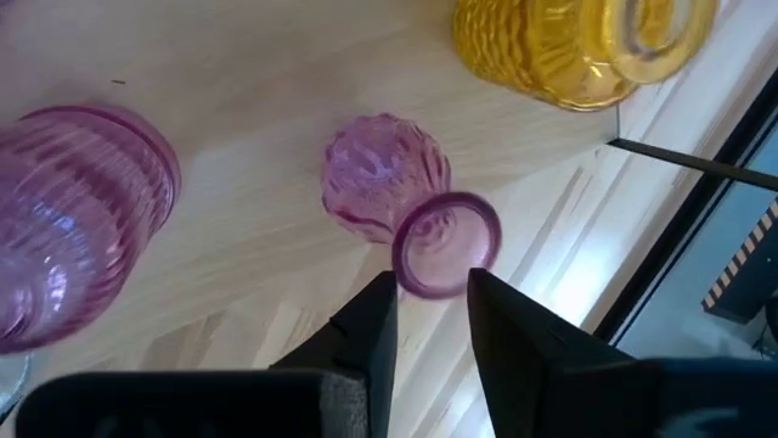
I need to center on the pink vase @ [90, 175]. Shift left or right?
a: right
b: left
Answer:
b
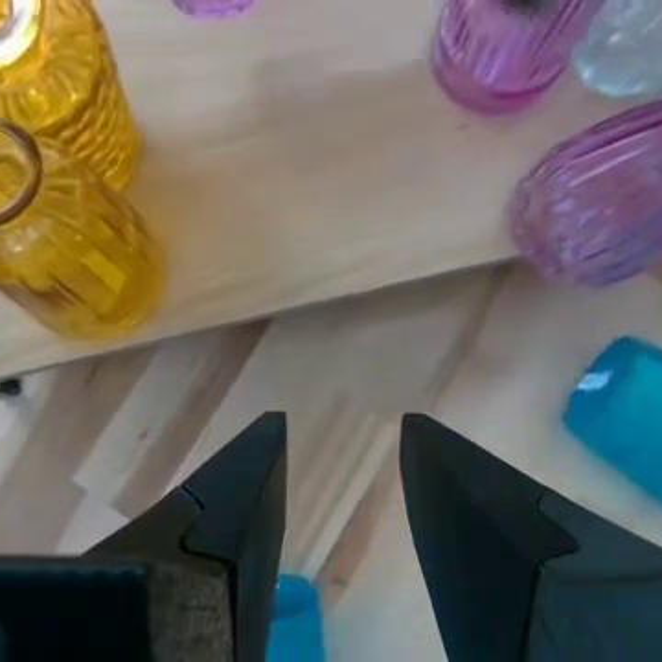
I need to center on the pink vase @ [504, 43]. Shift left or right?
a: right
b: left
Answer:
a
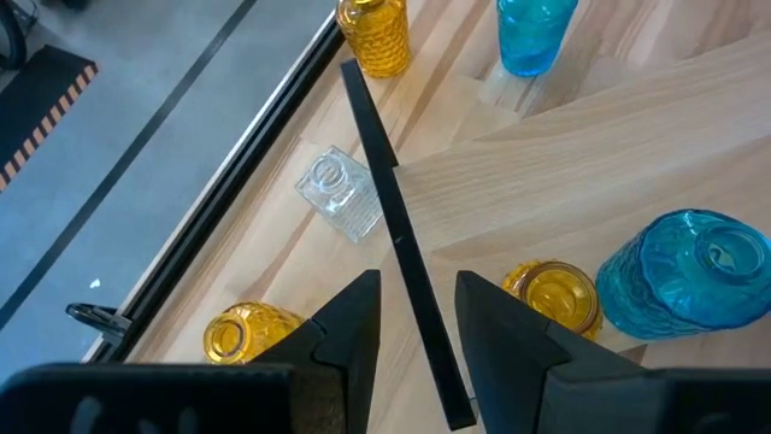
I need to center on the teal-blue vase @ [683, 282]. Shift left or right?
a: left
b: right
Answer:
b
